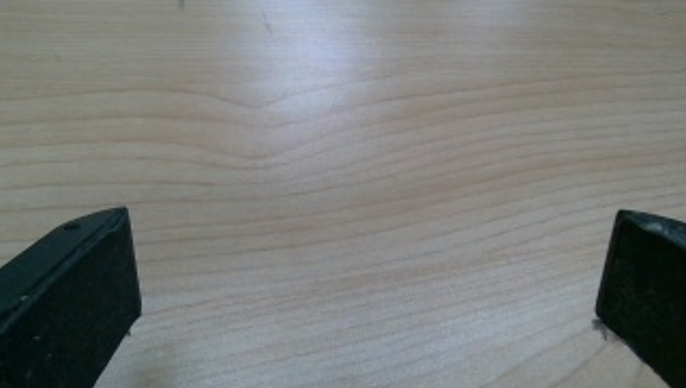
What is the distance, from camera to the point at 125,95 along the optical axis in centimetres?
15.9

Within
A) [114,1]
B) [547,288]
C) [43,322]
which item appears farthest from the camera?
[114,1]

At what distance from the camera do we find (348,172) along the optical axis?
15.5cm

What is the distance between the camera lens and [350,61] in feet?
0.64

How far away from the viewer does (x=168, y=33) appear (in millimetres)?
186

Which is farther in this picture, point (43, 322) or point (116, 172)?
point (116, 172)

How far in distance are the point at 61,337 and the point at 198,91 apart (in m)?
0.12

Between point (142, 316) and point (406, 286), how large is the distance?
7.0 cm

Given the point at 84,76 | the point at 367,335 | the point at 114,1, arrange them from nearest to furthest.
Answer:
the point at 367,335, the point at 84,76, the point at 114,1

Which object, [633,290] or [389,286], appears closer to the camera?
[633,290]

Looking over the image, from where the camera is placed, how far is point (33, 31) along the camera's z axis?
0.564ft

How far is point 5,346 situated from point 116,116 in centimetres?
11.4

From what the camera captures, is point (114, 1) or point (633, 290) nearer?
point (633, 290)

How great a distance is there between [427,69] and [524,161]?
58mm

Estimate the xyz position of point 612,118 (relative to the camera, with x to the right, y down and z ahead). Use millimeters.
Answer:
(113, -31, 202)

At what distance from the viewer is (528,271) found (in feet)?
0.47

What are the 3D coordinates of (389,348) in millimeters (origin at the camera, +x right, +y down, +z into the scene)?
(12, 40, 118)

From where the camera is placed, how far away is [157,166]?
14.2cm

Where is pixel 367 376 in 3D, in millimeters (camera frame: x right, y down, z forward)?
(6, 45, 112)

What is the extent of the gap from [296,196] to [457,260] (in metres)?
0.05

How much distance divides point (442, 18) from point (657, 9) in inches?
5.66

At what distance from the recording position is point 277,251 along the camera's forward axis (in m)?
0.13

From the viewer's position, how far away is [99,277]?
7.3 centimetres
